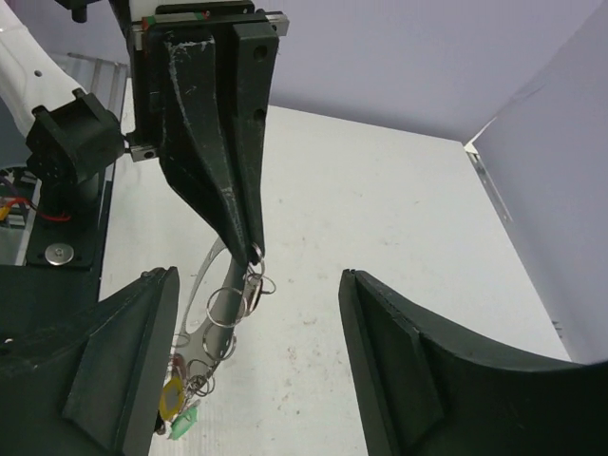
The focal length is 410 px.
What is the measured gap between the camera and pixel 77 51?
63.2 centimetres

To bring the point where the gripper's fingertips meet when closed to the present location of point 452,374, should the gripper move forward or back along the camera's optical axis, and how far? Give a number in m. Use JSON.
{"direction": "back", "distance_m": 0.083}

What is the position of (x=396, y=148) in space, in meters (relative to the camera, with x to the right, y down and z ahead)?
(0.181, -0.157, 0.837)

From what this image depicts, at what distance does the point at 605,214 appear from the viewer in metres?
0.703

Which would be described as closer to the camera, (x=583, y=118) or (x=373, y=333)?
(x=373, y=333)

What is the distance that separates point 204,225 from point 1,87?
10.85 inches

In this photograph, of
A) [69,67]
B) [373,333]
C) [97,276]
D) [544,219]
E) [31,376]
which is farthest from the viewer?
[544,219]

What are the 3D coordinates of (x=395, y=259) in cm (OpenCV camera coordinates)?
(14.1, 5.0, 66.0)

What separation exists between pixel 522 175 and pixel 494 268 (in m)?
0.229

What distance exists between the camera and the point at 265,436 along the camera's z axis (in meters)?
0.434

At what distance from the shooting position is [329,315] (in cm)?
55.2

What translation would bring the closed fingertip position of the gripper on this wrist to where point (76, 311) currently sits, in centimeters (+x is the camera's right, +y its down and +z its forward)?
(-22.8, 7.2, 27.3)

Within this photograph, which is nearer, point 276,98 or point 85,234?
point 85,234

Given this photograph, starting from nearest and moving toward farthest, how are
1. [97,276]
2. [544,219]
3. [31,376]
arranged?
1. [31,376]
2. [97,276]
3. [544,219]

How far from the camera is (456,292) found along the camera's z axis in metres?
0.673

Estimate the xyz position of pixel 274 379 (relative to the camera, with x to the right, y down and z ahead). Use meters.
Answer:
(-0.035, 0.174, 0.473)

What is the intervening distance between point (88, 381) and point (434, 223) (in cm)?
73.1

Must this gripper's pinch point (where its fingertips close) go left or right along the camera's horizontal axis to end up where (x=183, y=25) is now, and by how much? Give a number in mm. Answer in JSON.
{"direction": "left", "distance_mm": 37}

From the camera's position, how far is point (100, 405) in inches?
2.98

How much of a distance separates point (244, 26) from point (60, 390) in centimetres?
17.6

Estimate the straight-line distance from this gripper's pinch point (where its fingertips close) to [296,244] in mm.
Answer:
451

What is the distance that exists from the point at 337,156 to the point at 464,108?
32.2 centimetres

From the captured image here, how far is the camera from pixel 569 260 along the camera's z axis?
2.475ft

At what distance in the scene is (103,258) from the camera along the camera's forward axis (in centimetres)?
46.9

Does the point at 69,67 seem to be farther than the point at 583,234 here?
No

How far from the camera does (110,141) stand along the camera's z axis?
41.0 cm

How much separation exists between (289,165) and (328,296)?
237 mm
